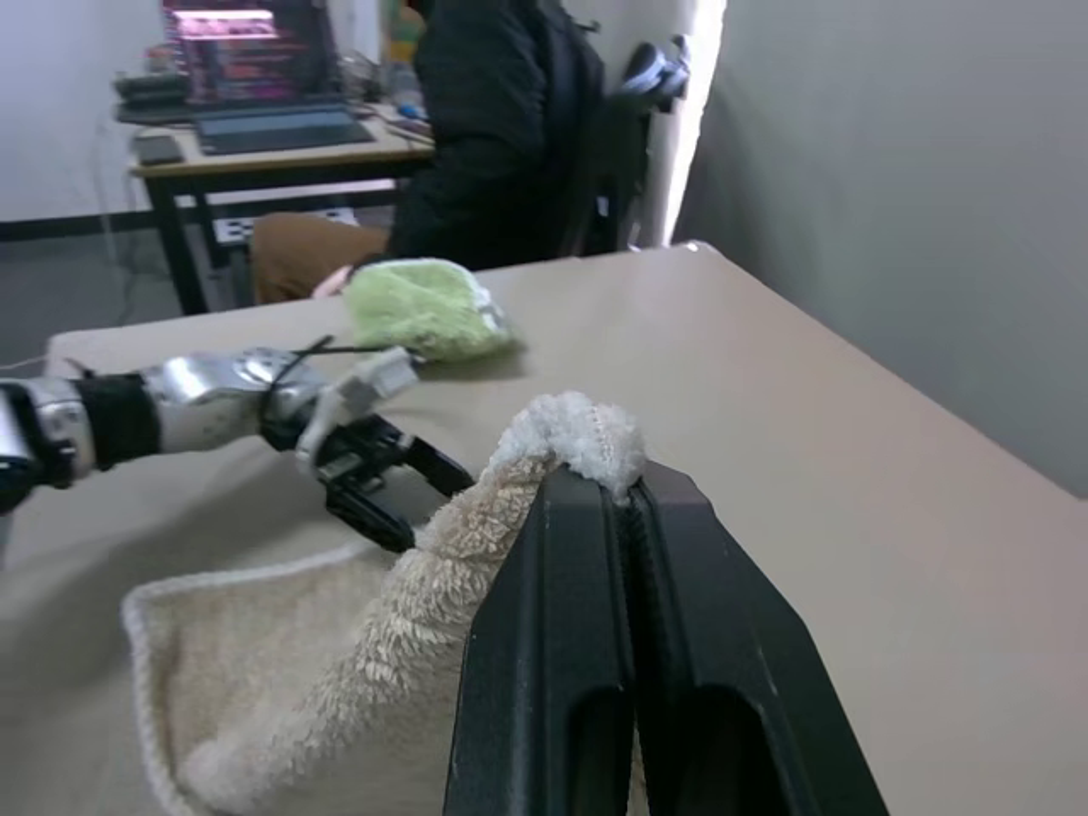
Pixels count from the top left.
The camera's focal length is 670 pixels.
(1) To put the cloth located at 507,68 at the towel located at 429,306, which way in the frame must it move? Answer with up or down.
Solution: Down
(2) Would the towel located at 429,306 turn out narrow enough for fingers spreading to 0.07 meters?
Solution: No
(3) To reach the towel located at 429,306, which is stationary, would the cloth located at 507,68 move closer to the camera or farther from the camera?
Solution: Closer
